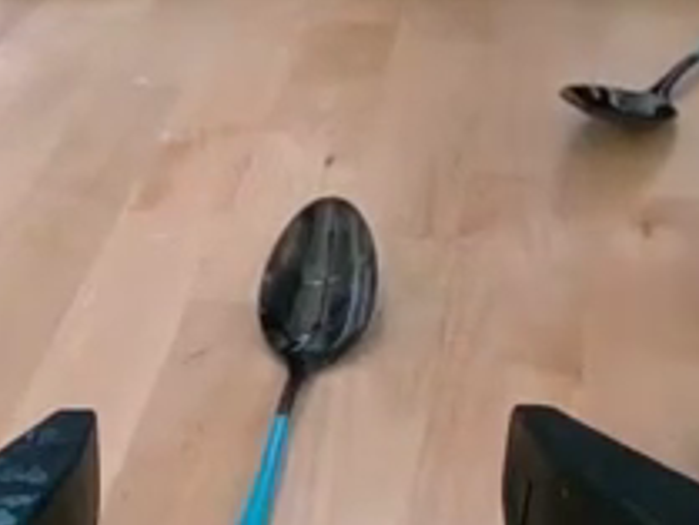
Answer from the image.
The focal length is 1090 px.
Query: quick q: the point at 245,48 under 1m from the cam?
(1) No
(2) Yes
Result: (2) Yes
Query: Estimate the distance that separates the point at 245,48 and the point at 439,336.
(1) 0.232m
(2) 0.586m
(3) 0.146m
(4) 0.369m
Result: (1) 0.232m
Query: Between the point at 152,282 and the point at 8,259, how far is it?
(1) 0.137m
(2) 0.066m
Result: (2) 0.066m
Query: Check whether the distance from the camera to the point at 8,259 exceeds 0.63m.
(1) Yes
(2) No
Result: (2) No
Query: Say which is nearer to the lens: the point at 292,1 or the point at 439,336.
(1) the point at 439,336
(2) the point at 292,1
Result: (1) the point at 439,336
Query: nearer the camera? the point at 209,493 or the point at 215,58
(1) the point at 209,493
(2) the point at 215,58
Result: (1) the point at 209,493
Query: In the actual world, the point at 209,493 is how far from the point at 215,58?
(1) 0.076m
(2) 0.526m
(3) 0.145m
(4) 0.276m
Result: (4) 0.276m
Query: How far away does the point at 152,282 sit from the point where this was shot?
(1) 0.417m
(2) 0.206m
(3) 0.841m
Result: (1) 0.417m
